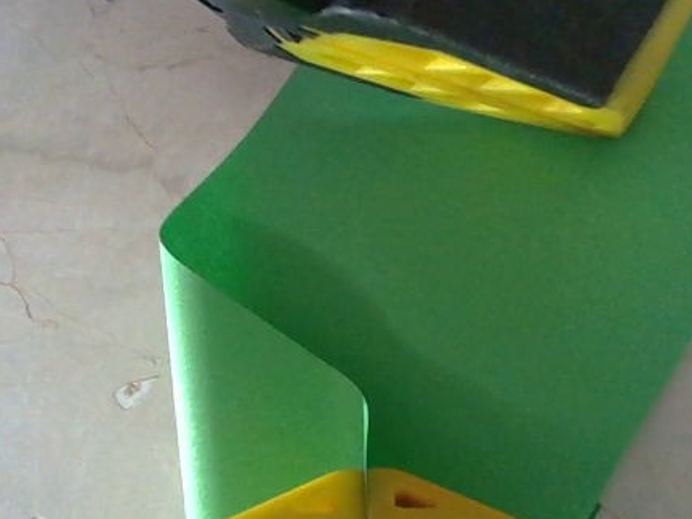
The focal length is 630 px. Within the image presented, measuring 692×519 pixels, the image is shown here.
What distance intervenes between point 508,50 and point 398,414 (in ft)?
0.22

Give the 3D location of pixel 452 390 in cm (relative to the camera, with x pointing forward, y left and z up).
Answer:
(11.1, -1.9, -2.3)

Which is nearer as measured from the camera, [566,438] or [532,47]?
[532,47]

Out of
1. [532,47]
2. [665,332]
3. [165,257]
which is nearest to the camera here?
[532,47]

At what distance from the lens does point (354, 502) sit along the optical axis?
0.257 feet

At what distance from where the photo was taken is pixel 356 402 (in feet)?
0.38

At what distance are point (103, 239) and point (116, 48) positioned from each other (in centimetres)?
5.3

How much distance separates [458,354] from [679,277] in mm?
39

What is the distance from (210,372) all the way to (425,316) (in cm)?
4.5

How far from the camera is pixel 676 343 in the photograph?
0.334 feet

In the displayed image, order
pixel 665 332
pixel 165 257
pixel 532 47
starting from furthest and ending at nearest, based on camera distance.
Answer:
pixel 165 257 > pixel 665 332 > pixel 532 47

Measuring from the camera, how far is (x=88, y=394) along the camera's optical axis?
0.465 feet

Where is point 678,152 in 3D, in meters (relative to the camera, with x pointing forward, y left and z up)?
(0.108, -0.058, 0.018)

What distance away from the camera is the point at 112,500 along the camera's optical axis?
13.3 centimetres

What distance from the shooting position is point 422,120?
12.7cm

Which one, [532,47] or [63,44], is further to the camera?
[63,44]

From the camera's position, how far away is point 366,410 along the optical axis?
0.11 m

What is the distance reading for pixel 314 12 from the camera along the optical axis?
0.07 meters

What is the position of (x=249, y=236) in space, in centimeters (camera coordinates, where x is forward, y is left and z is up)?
(13.3, 2.0, 0.5)

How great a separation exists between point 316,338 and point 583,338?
0.05 meters

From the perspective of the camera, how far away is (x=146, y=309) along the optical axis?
0.467ft

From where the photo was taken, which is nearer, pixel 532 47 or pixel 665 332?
pixel 532 47
